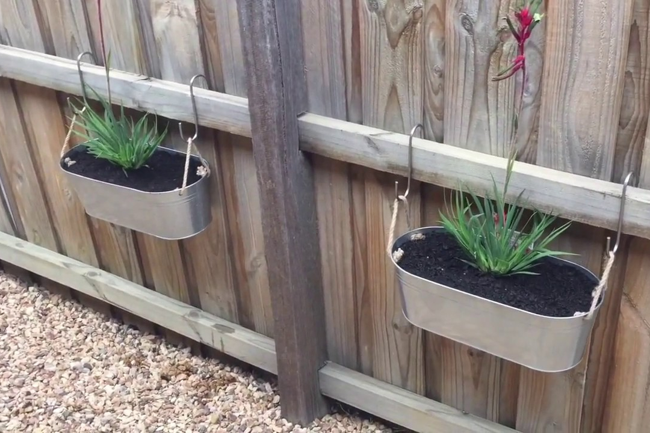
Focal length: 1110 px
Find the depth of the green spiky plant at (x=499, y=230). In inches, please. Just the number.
83.5
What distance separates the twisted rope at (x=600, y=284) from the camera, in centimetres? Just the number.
201.4
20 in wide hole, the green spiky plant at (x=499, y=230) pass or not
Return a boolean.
true
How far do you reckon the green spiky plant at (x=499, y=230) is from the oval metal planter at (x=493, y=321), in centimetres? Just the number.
17.4
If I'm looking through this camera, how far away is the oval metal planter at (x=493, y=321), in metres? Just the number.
2.094
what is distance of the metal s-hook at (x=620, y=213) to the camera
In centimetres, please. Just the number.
204.4
